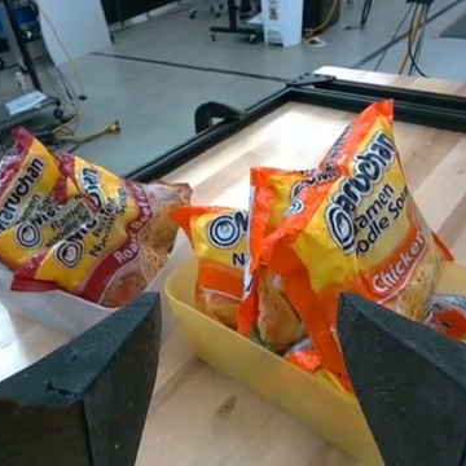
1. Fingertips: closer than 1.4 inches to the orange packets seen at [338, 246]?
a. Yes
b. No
b
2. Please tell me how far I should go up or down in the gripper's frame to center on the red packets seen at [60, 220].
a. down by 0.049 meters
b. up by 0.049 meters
a
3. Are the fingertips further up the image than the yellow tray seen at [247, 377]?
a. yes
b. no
a
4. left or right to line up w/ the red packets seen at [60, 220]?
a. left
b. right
a
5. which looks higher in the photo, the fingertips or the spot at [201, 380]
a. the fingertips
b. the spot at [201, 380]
a
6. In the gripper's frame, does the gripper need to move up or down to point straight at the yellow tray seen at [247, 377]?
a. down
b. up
a
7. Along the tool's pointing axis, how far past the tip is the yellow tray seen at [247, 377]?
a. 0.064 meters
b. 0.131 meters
b
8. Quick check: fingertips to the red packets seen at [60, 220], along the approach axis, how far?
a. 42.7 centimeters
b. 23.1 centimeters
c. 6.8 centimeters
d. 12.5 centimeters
b
